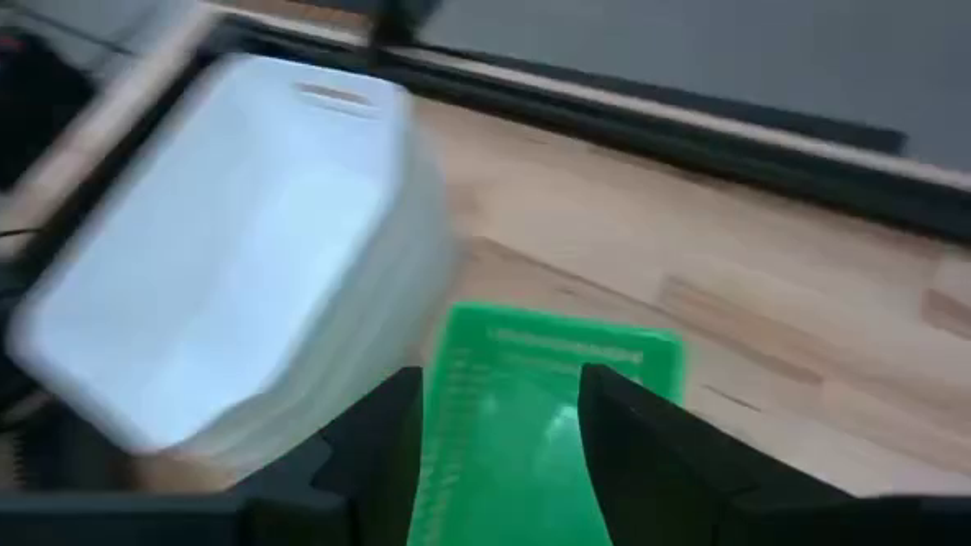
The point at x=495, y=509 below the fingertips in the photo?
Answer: yes
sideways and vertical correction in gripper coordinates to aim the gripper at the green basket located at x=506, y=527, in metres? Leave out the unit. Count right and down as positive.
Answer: (0.018, 0.153)
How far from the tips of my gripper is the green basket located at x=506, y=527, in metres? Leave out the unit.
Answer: 0.196
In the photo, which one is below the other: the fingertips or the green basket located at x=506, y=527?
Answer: the green basket located at x=506, y=527
